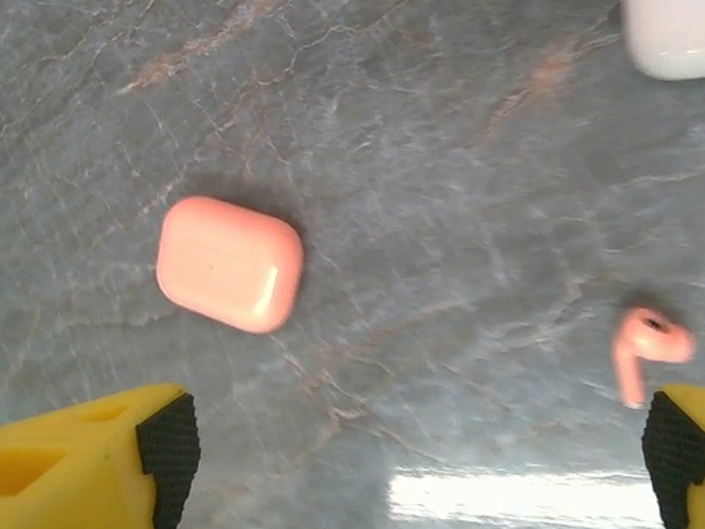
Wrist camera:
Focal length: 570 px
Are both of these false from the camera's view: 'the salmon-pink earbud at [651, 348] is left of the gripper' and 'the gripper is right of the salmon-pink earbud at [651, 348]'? yes
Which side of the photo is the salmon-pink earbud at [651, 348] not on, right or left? left
